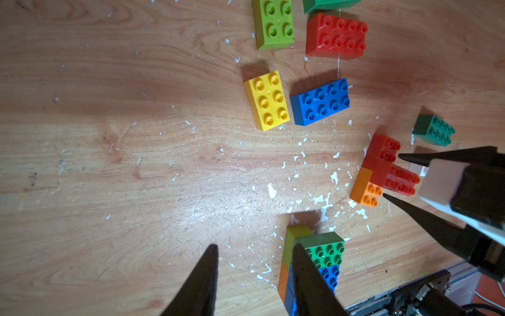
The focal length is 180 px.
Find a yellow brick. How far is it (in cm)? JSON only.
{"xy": [263, 88], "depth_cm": 16.6}
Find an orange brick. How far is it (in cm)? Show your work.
Position in the image: (365, 193)
Opposite edges: (355, 183), (382, 193)
Apparent size = √((382 − 355)² + (193 − 183)²) = 29 px
Real size ≈ 4.0 cm
Distance from the camera = focal length × real size ÷ apparent size = 180 × 4.0 ÷ 29 = 24.8 cm
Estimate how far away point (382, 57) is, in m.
0.233
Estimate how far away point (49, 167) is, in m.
0.143
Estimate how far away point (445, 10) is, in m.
0.255
